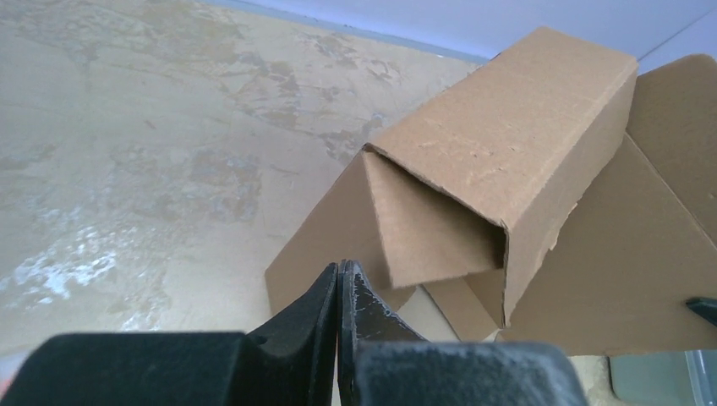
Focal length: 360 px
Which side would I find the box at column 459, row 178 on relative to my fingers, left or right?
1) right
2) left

1

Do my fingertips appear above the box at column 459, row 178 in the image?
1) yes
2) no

2

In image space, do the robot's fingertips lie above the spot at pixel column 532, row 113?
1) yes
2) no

2

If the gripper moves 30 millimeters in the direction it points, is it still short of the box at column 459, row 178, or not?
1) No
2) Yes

1

